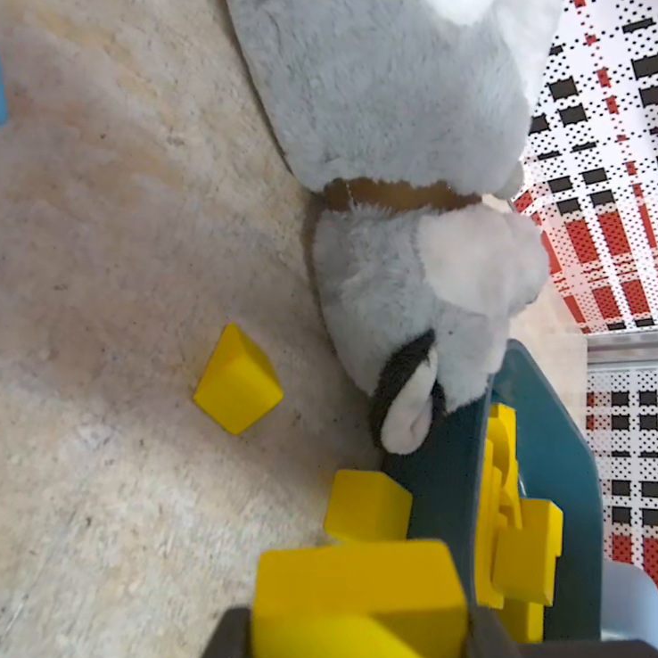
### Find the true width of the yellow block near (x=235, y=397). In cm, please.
3.1 cm

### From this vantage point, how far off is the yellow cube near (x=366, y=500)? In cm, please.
28.9 cm

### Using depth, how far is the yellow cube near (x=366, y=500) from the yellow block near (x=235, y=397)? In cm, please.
8.9 cm

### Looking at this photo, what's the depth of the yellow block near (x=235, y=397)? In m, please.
0.243 m

